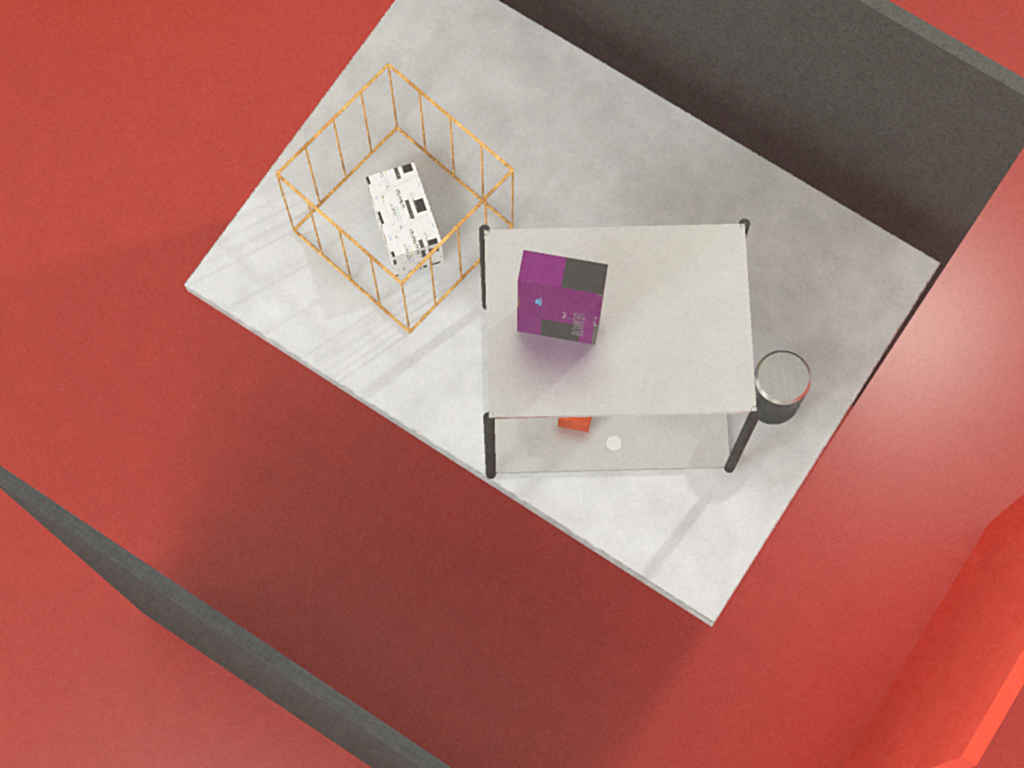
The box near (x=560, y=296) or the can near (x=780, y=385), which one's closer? the box
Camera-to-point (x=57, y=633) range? 344 cm
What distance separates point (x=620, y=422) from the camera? 257 cm
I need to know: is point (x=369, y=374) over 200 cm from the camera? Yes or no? yes
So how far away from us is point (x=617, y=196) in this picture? 267 cm
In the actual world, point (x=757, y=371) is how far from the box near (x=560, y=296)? 43 cm
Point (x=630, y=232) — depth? 234 cm
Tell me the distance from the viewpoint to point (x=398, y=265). 260 cm
